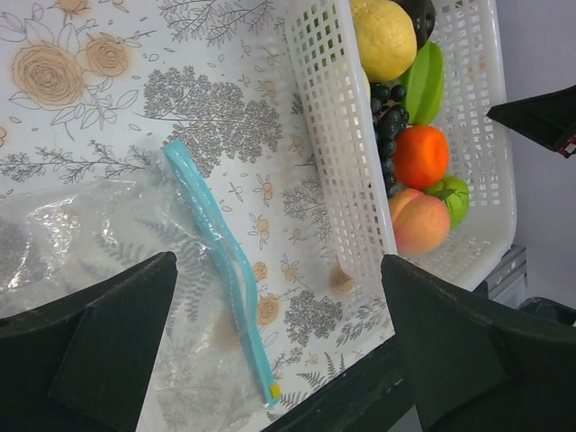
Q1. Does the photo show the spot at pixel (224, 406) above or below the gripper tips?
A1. below

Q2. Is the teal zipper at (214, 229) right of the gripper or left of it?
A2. left

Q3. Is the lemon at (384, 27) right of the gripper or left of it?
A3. right

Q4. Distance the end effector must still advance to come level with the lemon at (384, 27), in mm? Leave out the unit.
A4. 263

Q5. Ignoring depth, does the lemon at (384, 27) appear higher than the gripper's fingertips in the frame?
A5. yes

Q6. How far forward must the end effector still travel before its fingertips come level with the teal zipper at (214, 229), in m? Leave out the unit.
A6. 0.093

